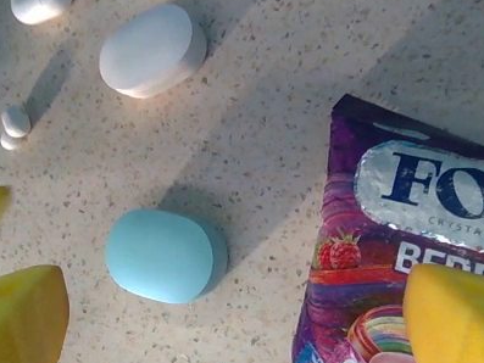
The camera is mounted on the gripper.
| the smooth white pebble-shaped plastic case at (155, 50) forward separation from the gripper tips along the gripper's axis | 16.9 cm. |
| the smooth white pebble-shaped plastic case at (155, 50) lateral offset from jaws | Left by 4.0 cm. |
